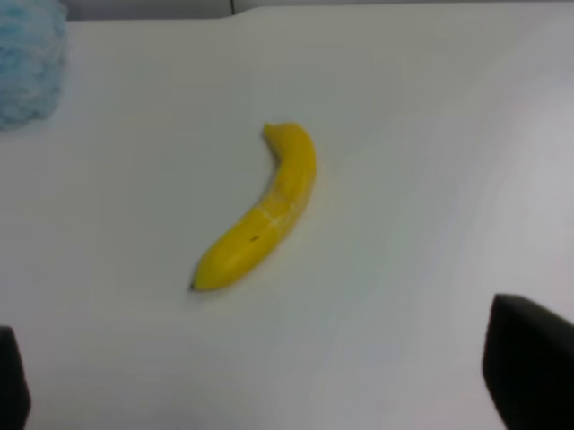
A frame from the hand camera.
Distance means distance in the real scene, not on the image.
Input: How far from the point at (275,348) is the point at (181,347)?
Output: 6.7 cm.
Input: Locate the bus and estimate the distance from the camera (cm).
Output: No bus visible.
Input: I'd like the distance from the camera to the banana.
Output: 42.3 cm.
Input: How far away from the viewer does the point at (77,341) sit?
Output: 40.0 cm.
